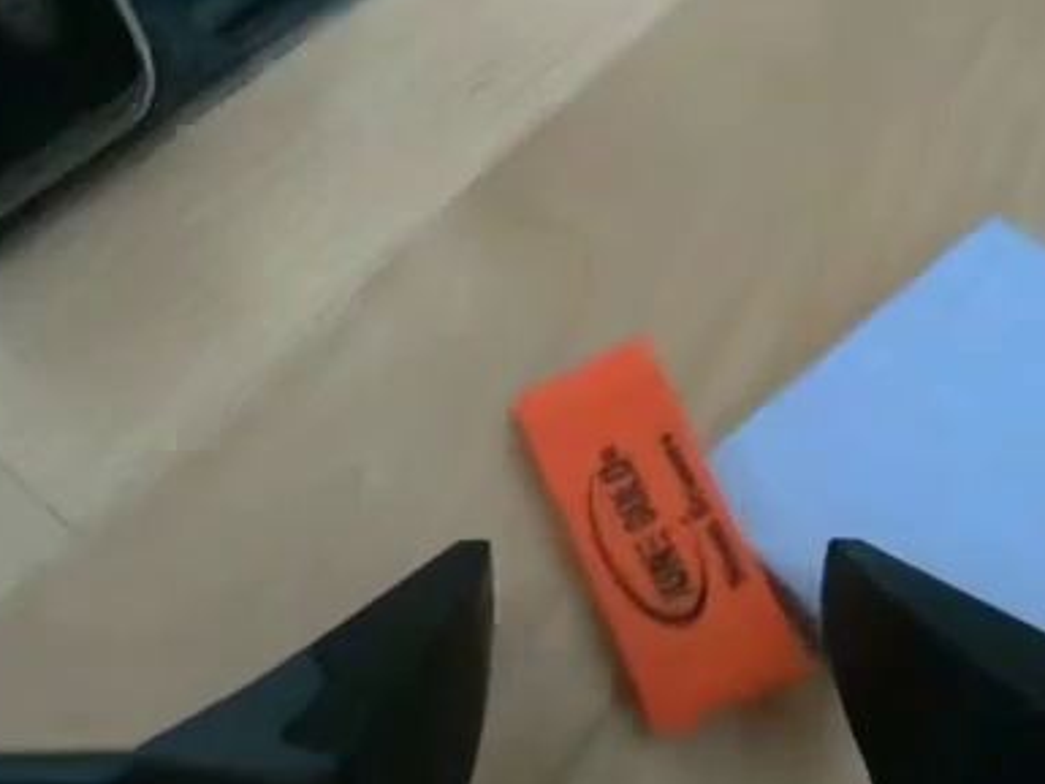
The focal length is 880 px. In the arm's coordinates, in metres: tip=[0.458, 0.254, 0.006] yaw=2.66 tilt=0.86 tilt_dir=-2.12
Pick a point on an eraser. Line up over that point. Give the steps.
Eraser: at (696, 622)
Where the gripper would land: (652, 578)
Offset right in the picture ≈ 0.005 m
Offset up in the picture ≈ -0.006 m
Picture right, in the arm's axes = (cos(yaw), sin(yaw)) = (cos(2.66), sin(2.66)) = (-0.886, 0.463)
Picture up, in the arm's axes = (-sin(yaw), cos(yaw)) = (-0.463, -0.886)
Move = offset right × picture right + offset up × picture up = 0.005 × (-0.886, 0.463) + (-0.006) × (-0.463, -0.886) = (-0.002, 0.008) m
Goal = tip + move = (0.458, 0.254) + (-0.002, 0.008) = (0.456, 0.262) m
Length of the move = √((-0.002)² + 0.008²) = 0.008 m
Lined up before the move (within 0.02 m)? 0.008 < 0.02, so yes
